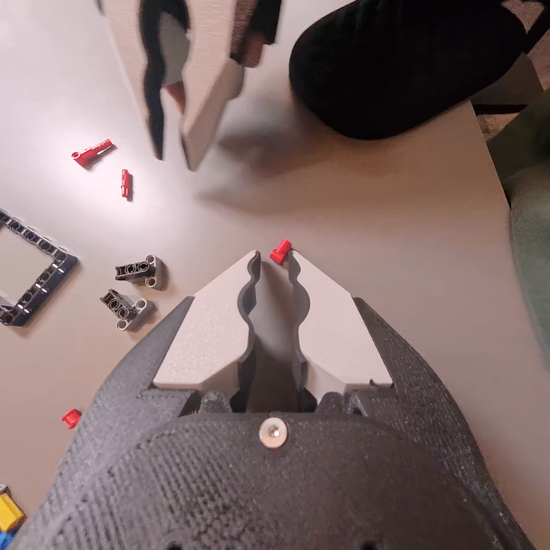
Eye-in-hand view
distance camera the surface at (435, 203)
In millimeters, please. about 163 millimeters
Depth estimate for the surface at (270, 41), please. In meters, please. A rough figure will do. about 0.13 meters
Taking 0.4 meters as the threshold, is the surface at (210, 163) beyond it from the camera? no
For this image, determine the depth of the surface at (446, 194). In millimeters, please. about 164 millimeters
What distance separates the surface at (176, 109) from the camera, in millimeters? about 199 millimeters
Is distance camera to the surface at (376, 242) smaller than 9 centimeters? no
